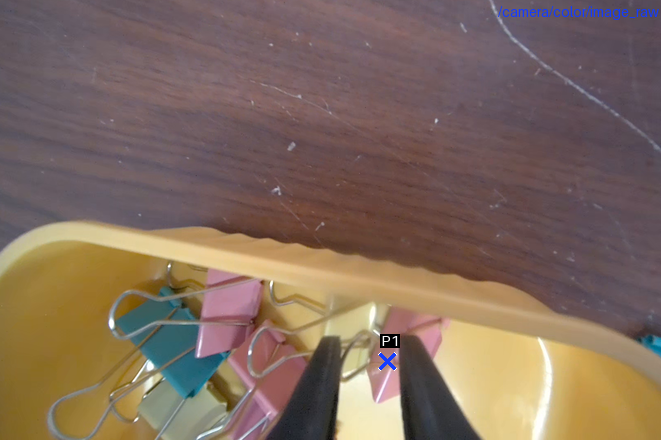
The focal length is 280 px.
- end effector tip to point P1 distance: 4.7 cm
